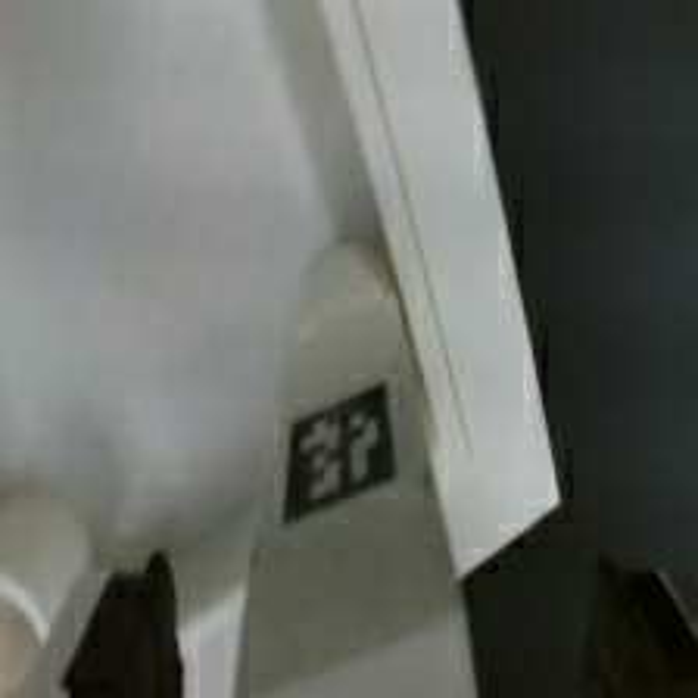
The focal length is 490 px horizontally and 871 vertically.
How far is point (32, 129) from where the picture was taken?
0.138 meters

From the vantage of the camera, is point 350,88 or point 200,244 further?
point 200,244

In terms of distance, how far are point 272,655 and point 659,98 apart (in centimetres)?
14.4

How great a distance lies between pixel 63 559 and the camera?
0.158 metres

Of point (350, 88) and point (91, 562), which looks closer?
point (350, 88)

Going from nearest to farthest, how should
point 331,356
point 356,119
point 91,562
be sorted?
point 331,356, point 356,119, point 91,562

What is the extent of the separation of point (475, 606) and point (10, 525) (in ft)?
0.519

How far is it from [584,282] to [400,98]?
3.10 inches

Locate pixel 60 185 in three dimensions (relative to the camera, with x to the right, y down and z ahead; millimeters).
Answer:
(-84, -26, 142)

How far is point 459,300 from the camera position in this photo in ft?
0.420

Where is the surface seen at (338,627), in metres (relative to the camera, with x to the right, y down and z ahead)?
(-0.002, 0.022, 0.068)

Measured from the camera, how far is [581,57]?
0.468 feet

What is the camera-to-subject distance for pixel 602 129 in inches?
5.81

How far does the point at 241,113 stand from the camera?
5.51 inches

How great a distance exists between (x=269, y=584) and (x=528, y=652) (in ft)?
0.493

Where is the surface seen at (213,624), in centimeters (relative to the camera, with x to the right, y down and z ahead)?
(-4.2, 4.7, 14.7)

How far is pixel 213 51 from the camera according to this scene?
136 mm

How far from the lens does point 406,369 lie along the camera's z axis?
8.7 cm

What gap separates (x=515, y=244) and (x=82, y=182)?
0.425 ft

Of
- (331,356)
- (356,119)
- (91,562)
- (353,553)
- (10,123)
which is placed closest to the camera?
(353,553)

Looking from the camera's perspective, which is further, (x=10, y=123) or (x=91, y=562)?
(x=91, y=562)

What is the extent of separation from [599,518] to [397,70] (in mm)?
125

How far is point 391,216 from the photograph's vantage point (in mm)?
122
